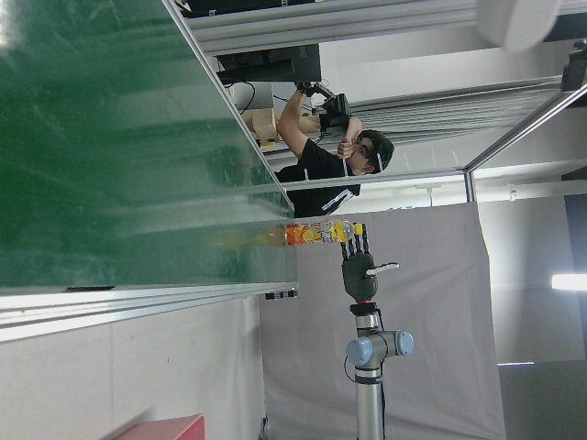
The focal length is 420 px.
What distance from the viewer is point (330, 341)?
1686 mm

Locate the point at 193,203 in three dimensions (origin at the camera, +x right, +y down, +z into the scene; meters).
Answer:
(-0.096, -0.015, 0.399)

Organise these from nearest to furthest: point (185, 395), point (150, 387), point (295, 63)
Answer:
1. point (150, 387)
2. point (185, 395)
3. point (295, 63)

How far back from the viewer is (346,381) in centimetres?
165.9

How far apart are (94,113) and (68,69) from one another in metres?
0.03

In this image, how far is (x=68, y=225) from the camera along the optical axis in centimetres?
20.6

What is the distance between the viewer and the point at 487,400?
160.7 cm

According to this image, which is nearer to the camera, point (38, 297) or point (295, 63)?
point (38, 297)

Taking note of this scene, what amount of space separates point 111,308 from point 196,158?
20.9cm

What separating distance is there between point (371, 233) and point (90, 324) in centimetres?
158.3

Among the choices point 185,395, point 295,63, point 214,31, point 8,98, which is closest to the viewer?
point 8,98

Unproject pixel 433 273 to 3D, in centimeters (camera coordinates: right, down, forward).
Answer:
(55.5, 21.7, 169.6)

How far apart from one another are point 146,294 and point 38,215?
4.56 inches

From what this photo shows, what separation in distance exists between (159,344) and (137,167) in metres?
0.58

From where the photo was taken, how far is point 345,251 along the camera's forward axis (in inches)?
55.19

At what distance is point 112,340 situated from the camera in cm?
62.7

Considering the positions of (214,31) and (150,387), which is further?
(150,387)

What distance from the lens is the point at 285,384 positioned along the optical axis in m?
1.69

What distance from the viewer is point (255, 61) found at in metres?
1.23

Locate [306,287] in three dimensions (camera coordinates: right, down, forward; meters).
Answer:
(0.049, 0.277, 1.725)

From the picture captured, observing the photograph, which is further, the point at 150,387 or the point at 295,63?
the point at 295,63

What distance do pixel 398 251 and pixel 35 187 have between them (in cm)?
163.7

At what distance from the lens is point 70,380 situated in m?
0.52
